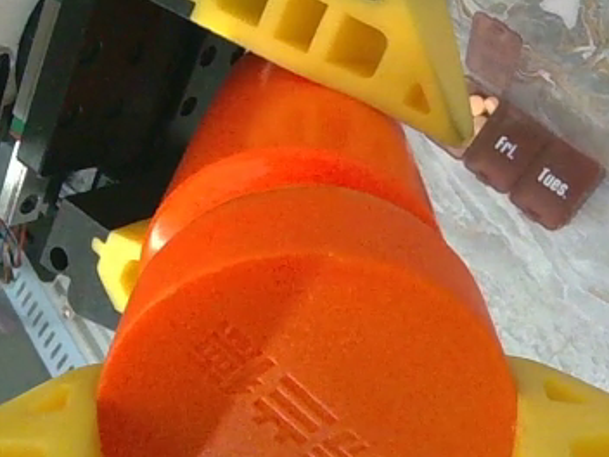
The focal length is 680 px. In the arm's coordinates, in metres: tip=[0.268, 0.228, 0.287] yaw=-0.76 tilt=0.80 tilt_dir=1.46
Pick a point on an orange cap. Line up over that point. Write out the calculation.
Orange cap: pixel (307, 399)
Spot straight below the gripper: (304, 405)
Offset right in the image ≈ 0.010 m
Offset up in the image ≈ 0.004 m
Image right, in the arm's axes = (cos(yaw), sin(yaw)) = (cos(-0.76), sin(-0.76)) = (0.725, -0.689)
Image up, in the arm's axes = (-sin(yaw), cos(yaw)) = (0.689, 0.725)
Move = offset right × image right + offset up × image up = 0.010 × (0.725, -0.689) + 0.004 × (0.689, 0.725) = (0.010, -0.004) m
Target = tip + move = (0.268, 0.228) + (0.010, -0.004) = (0.278, 0.224) m
Length of the move = √(0.010² + (-0.004)²) = 0.011 m
Lined up before moving (within 0.02 m)? 0.011 < 0.02, so yes
